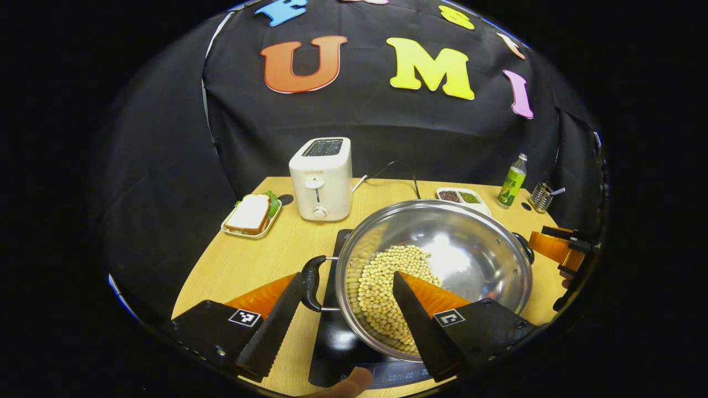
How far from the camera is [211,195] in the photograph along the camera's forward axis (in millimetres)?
543

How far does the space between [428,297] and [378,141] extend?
600mm

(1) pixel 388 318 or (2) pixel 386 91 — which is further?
(2) pixel 386 91

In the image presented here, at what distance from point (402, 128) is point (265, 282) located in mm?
648

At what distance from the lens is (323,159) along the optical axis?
0.345m

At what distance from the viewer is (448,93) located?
1.512ft

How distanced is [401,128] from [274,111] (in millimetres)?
463

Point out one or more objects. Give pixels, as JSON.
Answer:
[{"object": "induction cooktop", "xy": [337, 342]}]

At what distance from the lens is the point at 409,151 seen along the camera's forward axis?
618mm

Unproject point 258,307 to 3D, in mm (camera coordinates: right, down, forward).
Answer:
(-58, 74, 79)

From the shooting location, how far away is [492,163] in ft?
1.916

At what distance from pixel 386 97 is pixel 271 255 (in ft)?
2.065

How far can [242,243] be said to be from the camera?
332mm

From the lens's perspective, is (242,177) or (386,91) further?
(242,177)

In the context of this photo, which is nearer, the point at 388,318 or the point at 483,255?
the point at 388,318

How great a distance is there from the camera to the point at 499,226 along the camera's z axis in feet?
0.669

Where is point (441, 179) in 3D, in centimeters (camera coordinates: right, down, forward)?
(38.4, -11.0, 68.4)

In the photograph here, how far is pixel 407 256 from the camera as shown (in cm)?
24.9
